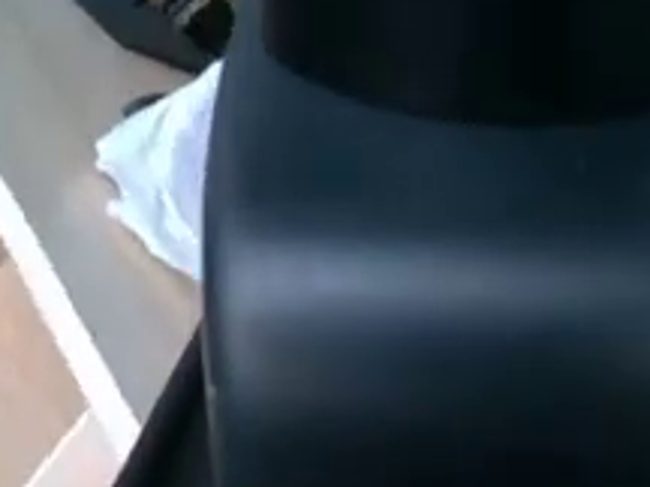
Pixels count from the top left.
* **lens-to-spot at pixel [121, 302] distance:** 498 mm
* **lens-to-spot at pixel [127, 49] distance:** 904 mm
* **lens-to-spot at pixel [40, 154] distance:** 585 mm
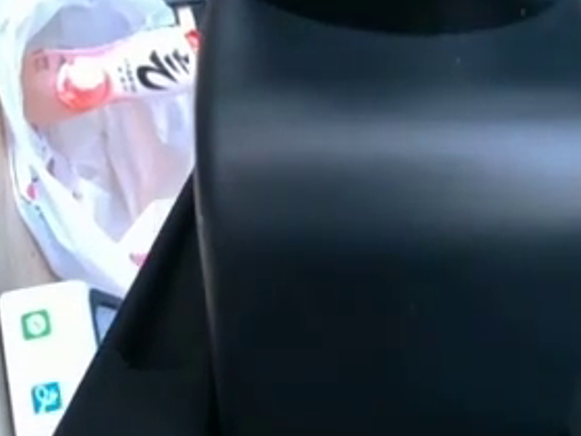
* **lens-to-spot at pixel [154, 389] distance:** 80 mm
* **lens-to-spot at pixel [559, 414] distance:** 70 mm
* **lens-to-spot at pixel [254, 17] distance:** 61 mm
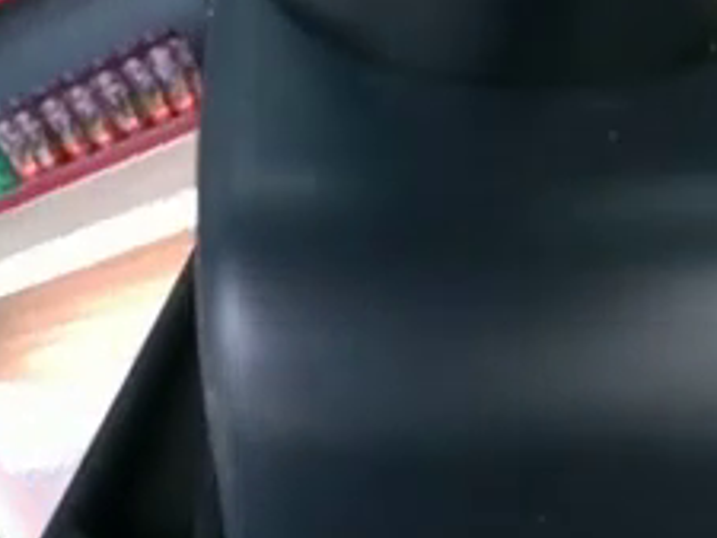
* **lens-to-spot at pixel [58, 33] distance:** 2155 mm
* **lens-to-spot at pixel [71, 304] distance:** 720 mm
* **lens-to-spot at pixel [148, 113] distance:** 2040 mm
